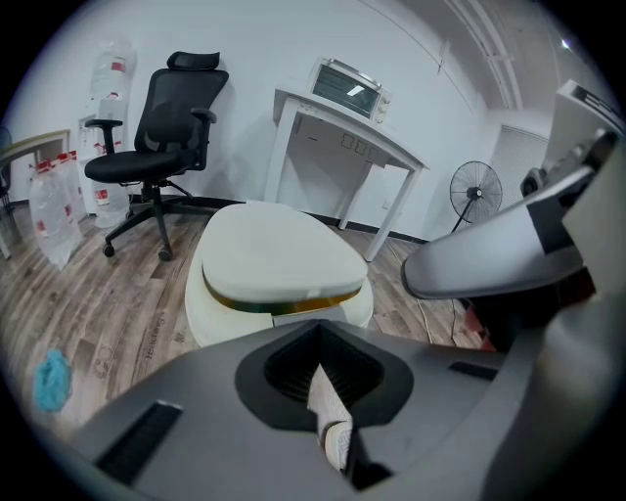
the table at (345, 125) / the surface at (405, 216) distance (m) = 1.5
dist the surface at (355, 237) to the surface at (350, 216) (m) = 0.2
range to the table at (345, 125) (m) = 0.5
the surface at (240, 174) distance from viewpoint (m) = 0.9
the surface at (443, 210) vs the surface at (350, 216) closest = surface at (350, 216)
